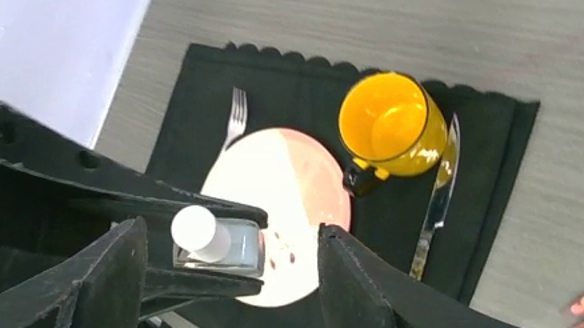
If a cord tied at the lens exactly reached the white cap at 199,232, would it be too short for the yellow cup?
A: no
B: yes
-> B
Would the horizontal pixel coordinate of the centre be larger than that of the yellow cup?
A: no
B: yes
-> A
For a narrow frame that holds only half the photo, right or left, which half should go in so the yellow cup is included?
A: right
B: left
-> A
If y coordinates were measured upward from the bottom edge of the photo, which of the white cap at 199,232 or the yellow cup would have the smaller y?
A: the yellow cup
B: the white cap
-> B
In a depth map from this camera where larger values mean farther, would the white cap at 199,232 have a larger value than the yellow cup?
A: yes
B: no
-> B
